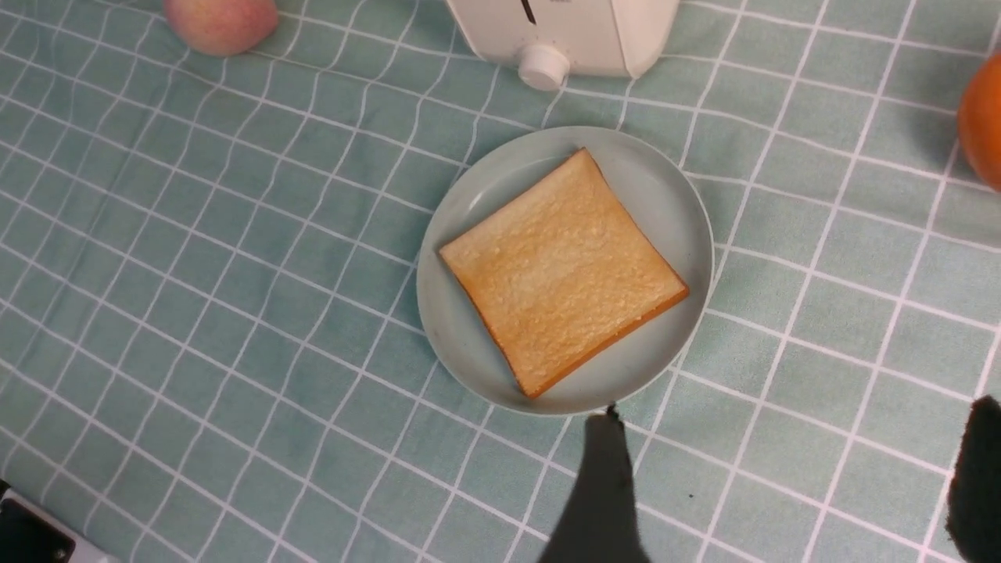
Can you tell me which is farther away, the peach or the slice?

the peach

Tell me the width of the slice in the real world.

about 10.9 centimetres

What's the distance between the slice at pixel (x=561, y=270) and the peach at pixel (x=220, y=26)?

about 34.2 centimetres

